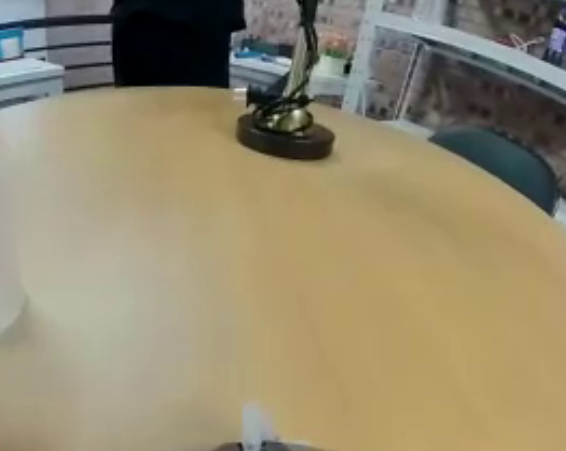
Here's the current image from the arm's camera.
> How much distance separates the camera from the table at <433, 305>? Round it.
Around 8 inches
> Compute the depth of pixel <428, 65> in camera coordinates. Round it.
Around 62 inches
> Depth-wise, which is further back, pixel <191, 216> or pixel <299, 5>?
Pixel <299, 5>
